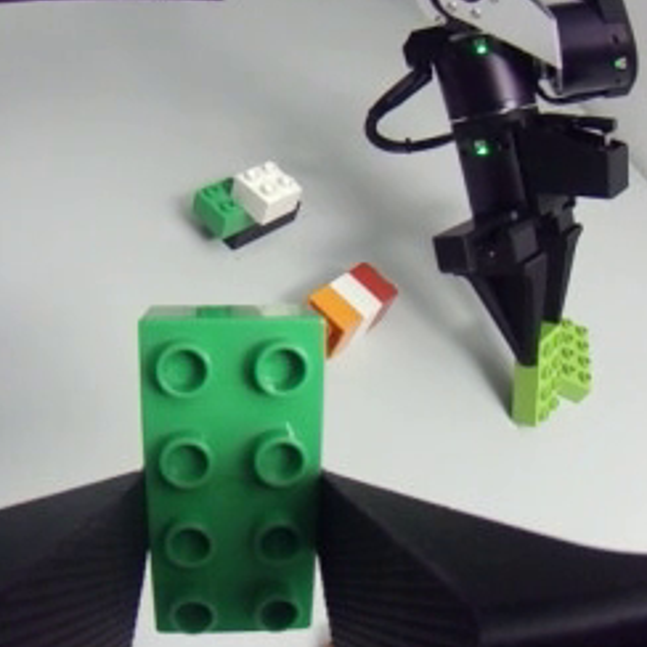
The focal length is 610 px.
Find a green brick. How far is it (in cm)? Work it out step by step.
Location: (232, 359)
Endpoints: (144, 471), (319, 467)
Span in pixels = √((319 − 144)² + (471 − 467)²) = 175 px
True span ≈ 3.0 cm
Distance from the camera = focal length × true span ÷ span in pixels = 610 × 3.0 ÷ 175 = 10.5 cm
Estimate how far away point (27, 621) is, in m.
0.046
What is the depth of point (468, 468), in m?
0.349
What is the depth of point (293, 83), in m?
0.579
